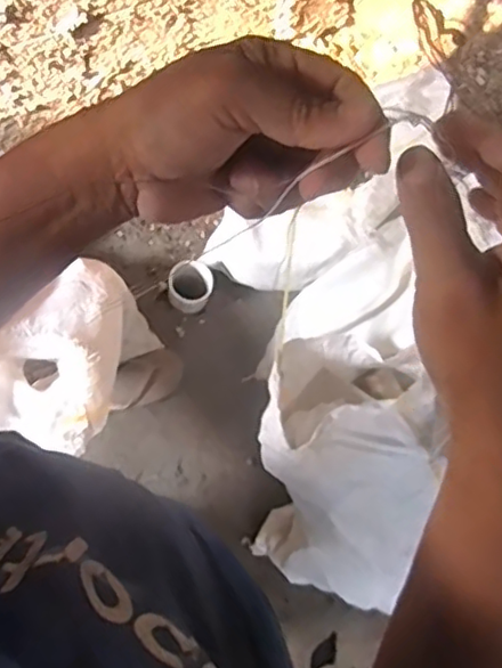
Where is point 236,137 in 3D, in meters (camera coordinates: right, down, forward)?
(-0.006, -0.083, 0.280)

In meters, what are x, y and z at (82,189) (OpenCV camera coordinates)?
(-0.078, -0.067, 0.302)

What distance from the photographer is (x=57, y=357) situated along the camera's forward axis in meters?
1.057

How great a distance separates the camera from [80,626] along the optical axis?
0.261m

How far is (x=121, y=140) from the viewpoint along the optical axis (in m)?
0.284

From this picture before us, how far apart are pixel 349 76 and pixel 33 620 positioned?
25.0cm

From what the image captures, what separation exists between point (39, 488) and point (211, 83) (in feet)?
0.745

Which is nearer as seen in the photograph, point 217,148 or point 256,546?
point 217,148

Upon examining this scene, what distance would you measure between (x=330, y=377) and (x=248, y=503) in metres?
0.356

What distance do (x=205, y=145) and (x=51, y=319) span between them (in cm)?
89.6

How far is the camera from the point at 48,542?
0.992 ft

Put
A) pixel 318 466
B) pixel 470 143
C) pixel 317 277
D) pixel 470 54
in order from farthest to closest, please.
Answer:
pixel 470 54 > pixel 317 277 > pixel 318 466 > pixel 470 143

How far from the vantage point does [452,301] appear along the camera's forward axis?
26.5 cm

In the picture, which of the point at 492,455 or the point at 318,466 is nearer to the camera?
the point at 492,455

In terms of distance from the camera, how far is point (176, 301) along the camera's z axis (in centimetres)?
141.7

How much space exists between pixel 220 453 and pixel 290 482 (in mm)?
324

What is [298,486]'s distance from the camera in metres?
1.086

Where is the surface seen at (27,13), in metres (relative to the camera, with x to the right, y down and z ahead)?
(-0.387, -0.558, 1.102)

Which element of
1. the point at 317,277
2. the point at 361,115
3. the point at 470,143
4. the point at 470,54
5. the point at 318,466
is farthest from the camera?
the point at 470,54

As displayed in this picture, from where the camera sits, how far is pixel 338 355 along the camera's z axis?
1099mm

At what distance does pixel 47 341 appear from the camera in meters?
1.040

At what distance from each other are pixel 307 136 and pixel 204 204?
0.070m

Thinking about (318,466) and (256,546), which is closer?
(318,466)
